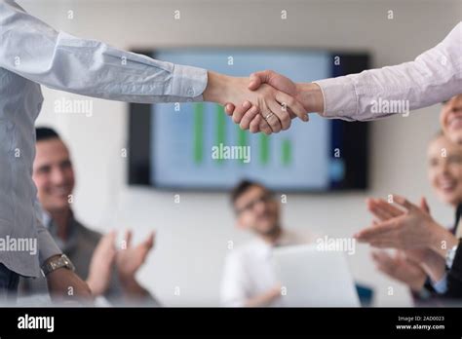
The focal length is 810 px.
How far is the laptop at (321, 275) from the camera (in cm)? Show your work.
Opposite edges: (276, 275), (351, 275)
Physical size ≈ 24.8 cm
Apparent size = 351 − 276 = 75 px
Distance = focal length × physical size / apparent size = 810 × 24.8 / 75 = 267.8 cm
